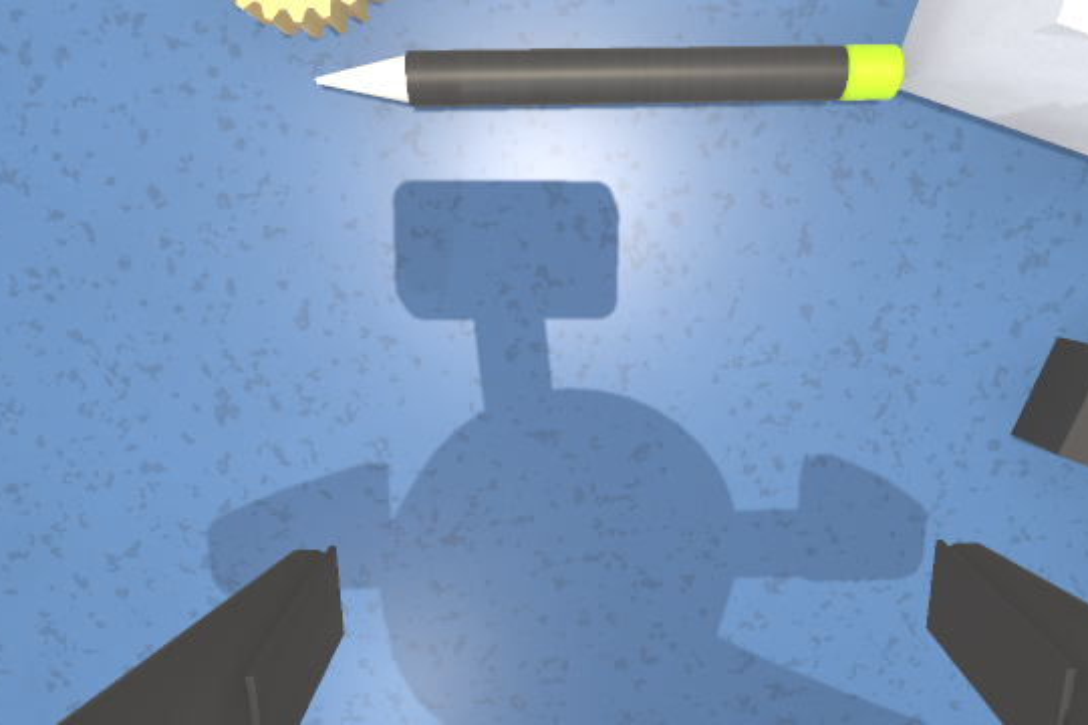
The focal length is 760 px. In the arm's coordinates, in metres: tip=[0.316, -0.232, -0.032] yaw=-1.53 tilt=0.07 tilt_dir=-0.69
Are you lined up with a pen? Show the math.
Pen: at (631, 75)
Where the gripper would land: (602, 471)
Gap right in the picture: about 0.004 m
Gap up in the picture: about 0.085 m
Picture right, in the arm's axes = (cos(yaw), sin(yaw)) = (cos(-1.53), sin(-1.53)) = (0.041, -0.999)
Picture up, in the arm's axes = (-sin(yaw), cos(yaw)) = (0.999, 0.041)
Move = gap right * picture right + gap up * picture up = 0.004 * (0.041, -0.999) + 0.085 * (0.999, 0.041) = (0.085, -0.001) m
Target = tip + move = (0.316, -0.232) + (0.085, -0.001) = (0.401, -0.233) m
Length of the move = sqrt(0.085^2 + (-0.001)^2) = 0.085 m
Lined up (within 0.02 m)? 0.085 >= 0.02, so no
